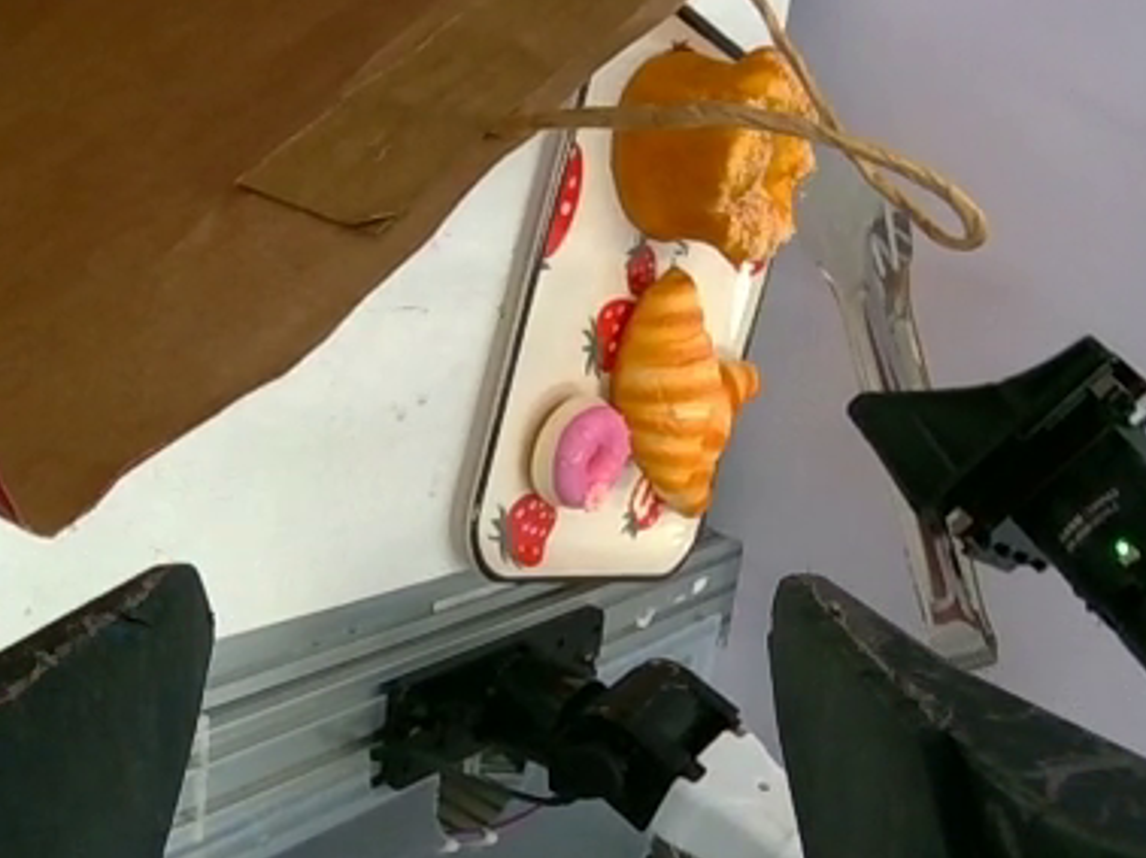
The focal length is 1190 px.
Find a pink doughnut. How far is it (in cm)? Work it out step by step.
Position in the image: (580, 459)
Endpoints: (555, 504), (605, 404)
Size in the image = sqrt((605 - 555)^2 + (504 - 404)^2) = 112 px
Real size ≈ 6.6 cm
Distance = focal length * real size / size in the image = 1190 * 6.6 / 112 = 70.1 cm
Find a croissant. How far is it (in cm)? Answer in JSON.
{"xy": [680, 398], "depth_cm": 73.9}
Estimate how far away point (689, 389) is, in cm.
73.9
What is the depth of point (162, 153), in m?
0.266
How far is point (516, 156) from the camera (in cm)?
64.1
